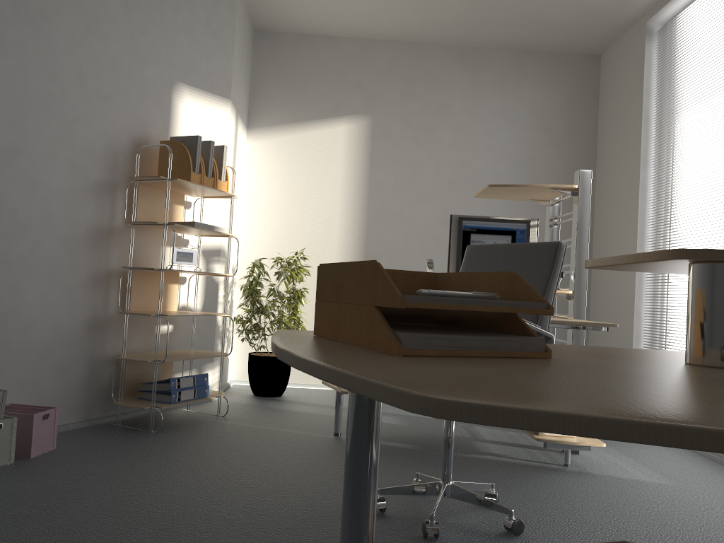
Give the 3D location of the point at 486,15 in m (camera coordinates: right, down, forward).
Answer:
(0.96, -1.96, 4.81)

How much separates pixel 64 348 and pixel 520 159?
12.6 ft

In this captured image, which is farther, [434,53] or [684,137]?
[434,53]

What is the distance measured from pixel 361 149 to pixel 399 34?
3.28 ft

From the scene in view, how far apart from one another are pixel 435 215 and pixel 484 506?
3.36m

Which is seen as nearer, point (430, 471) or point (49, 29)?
point (430, 471)

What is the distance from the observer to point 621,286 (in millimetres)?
4773

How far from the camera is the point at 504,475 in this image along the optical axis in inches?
115

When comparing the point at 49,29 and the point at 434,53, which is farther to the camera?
the point at 434,53

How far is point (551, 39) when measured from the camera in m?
5.17

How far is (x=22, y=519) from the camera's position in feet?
6.77

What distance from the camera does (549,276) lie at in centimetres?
233

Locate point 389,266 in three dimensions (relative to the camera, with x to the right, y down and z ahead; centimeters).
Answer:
(23, -4, 530)

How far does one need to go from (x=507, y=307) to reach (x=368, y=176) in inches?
181

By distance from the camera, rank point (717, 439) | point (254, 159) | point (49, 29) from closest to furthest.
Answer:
point (717, 439)
point (49, 29)
point (254, 159)

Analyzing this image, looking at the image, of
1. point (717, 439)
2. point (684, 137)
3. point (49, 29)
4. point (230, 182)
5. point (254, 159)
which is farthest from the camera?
point (254, 159)

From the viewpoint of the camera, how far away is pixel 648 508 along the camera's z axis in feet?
8.40

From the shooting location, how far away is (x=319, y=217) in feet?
17.4

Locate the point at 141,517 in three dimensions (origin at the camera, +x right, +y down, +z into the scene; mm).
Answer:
(-750, 839, 2136)

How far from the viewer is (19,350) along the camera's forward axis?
3056 millimetres

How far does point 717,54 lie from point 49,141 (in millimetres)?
3845

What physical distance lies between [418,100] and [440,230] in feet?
3.72

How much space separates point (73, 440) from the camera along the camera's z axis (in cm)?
310
